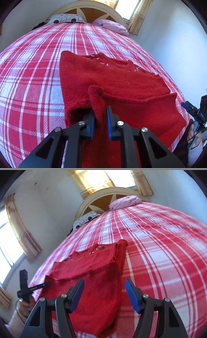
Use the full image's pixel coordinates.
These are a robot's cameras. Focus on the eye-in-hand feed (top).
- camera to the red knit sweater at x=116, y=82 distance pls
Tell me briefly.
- About 18.5 centimetres from the camera.
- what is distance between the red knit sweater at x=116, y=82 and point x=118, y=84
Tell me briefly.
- Close to 0.8 centimetres.
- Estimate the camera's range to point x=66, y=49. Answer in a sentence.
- I'd say 25.5 centimetres.
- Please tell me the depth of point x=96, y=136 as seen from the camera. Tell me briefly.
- About 9.7 centimetres from the camera.
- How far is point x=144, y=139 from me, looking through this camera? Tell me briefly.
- About 5.2 centimetres.
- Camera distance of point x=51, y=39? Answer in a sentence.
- The camera is 28.5 centimetres from point x=51, y=39.
